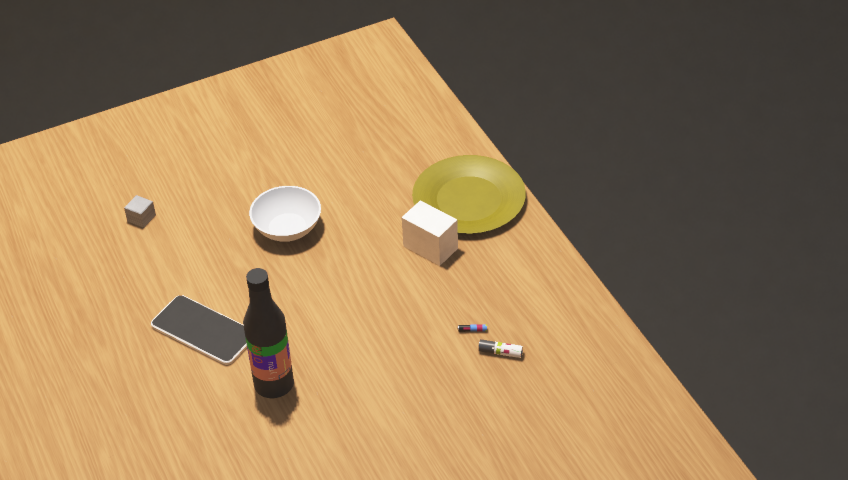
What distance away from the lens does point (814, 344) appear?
325.3cm

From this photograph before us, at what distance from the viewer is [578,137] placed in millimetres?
3720

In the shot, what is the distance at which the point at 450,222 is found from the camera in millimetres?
2506

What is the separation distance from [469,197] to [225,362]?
0.509 meters

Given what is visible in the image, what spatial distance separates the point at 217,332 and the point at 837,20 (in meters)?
2.171

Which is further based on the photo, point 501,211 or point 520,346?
point 501,211

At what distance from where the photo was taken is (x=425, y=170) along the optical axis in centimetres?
266.6

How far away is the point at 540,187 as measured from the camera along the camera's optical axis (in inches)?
141.96

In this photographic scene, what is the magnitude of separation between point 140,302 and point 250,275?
1.164 ft

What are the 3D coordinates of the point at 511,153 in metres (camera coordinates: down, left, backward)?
(-0.200, -0.202, -3.689)

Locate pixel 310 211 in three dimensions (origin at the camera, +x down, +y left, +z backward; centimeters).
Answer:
(-4.6, 18.5, -260.6)

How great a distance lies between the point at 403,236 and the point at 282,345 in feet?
1.140

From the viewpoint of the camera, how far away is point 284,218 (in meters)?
2.614

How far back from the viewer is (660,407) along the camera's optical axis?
2317mm

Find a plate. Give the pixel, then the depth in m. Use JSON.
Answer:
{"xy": [472, 191], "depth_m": 2.644}

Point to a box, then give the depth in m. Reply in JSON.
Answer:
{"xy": [430, 233], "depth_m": 2.494}

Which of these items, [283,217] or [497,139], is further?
[497,139]

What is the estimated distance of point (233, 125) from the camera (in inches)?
109.75

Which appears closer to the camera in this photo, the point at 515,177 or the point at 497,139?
the point at 515,177
